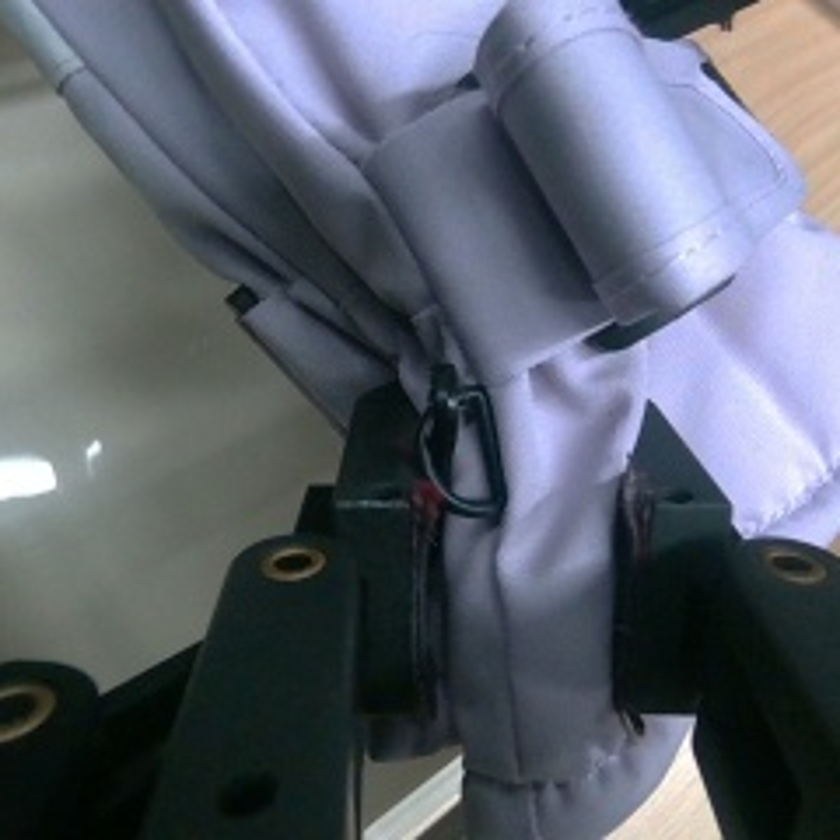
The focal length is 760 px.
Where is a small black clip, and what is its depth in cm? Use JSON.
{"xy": [460, 404], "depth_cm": 8.8}
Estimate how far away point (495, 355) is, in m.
0.085
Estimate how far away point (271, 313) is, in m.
0.110
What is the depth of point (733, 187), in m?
0.084
